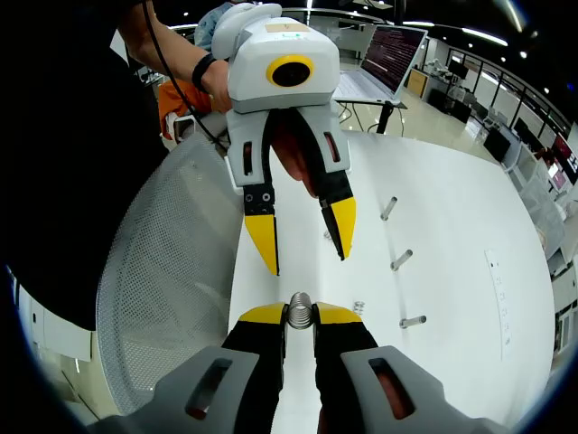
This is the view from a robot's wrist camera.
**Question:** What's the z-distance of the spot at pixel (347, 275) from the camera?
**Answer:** approx. 289 millimeters

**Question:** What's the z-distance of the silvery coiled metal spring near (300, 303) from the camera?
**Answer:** approx. 117 millimeters

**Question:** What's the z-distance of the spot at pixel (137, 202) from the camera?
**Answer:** approx. 190 millimeters

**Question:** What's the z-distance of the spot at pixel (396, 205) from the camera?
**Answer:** approx. 370 millimeters

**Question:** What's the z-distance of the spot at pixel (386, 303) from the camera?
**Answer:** approx. 259 millimeters

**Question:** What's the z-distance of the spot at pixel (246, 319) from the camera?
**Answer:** approx. 84 millimeters

